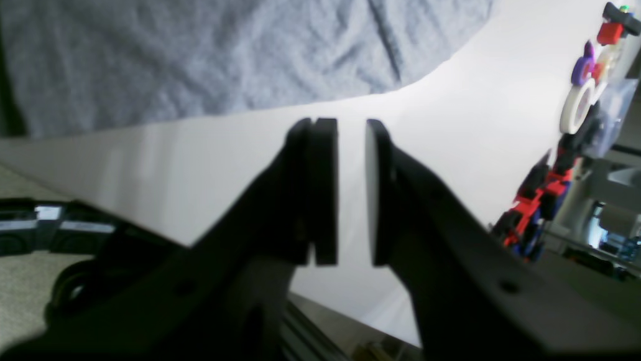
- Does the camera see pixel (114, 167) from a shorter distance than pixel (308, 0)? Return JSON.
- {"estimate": true}
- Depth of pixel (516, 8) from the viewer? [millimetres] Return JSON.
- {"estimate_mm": 382}
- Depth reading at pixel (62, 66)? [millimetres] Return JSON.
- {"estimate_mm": 148}
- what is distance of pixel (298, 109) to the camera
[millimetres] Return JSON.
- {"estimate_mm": 231}
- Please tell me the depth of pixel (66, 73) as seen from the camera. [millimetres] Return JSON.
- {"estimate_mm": 150}
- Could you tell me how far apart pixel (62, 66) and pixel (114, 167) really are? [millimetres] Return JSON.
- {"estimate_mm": 49}
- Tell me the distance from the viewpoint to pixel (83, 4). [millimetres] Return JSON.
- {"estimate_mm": 143}
